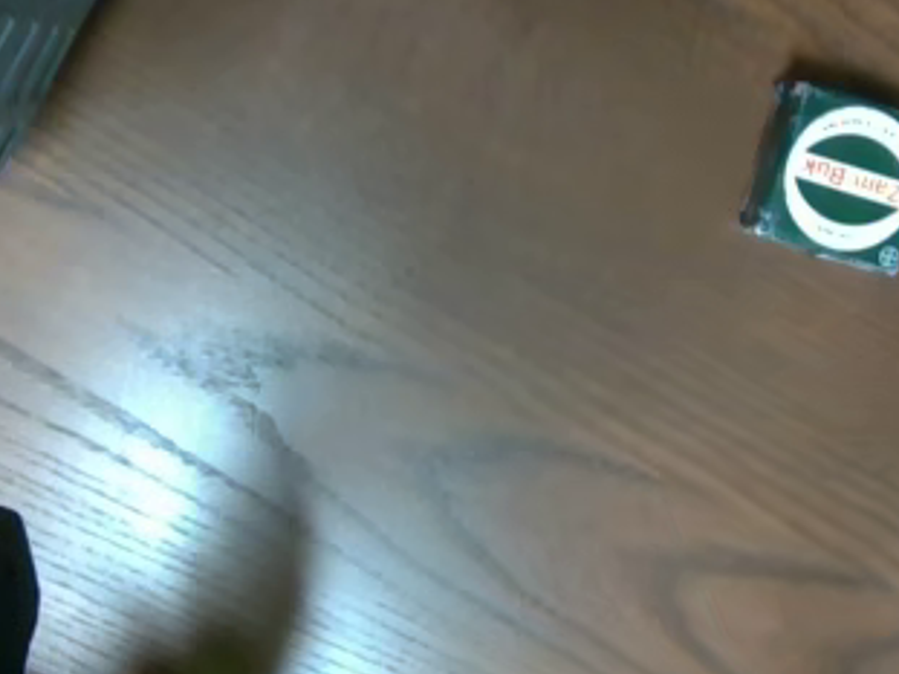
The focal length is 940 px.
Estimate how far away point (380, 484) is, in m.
0.390
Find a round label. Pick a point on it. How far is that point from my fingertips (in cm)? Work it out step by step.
Where the fingertips would meet: pixel (471, 566), depth ≈ 9.5 cm
Round label: pixel (857, 163), depth ≈ 36.3 cm
Forward = object depth − fingertip depth = 36.3 − 9.5 = 26.8 cm
Right of the fingertips ≈ 14.6 cm
Down from the fingertips ≈ -6.1 cm
Distance = √(forward² + right² + down²) = √(26.8² + 14.6² + (-6.1)²) = 31.1 cm
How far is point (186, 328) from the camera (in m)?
0.375
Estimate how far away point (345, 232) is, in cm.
37.6
